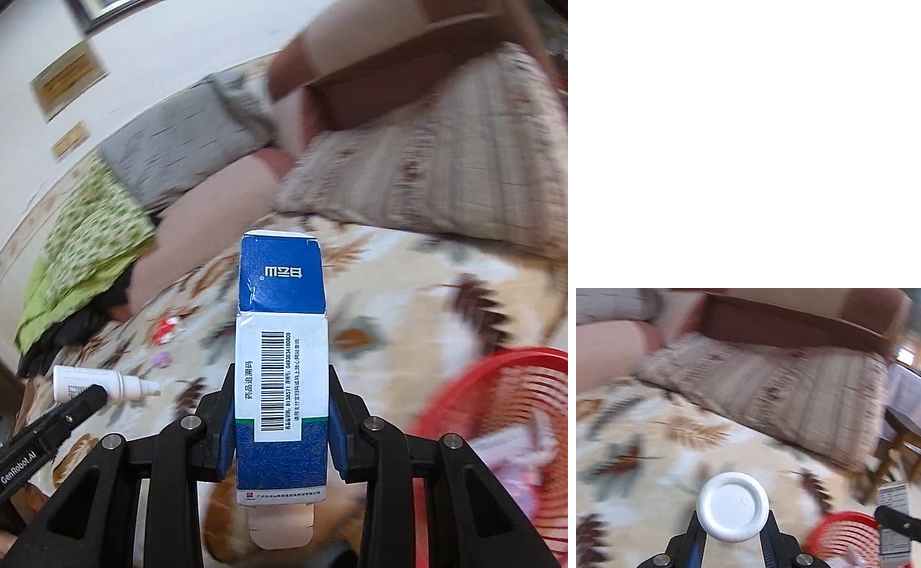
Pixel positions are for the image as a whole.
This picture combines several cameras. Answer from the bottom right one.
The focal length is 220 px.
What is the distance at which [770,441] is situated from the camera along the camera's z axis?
48.9 cm

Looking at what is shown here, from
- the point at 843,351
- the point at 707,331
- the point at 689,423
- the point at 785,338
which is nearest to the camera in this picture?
the point at 689,423

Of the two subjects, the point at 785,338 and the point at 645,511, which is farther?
the point at 785,338

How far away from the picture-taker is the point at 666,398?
1.864 ft

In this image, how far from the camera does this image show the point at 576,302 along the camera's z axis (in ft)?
1.603

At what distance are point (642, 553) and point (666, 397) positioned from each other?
17.38 inches

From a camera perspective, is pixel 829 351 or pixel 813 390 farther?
pixel 829 351

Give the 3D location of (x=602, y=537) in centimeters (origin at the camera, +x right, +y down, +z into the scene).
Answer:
(-17.3, 12.4, 19.9)

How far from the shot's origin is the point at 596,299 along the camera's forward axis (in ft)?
1.826

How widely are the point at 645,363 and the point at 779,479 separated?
57.2 cm

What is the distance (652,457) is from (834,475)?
36.4 centimetres

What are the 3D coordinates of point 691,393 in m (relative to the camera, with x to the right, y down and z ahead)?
(-0.153, -0.097, 0.592)

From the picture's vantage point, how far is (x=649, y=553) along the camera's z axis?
0.667 feet

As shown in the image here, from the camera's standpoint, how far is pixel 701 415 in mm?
540

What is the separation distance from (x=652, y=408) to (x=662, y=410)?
0.079 ft

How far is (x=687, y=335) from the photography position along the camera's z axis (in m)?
0.808

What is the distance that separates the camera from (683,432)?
444 mm
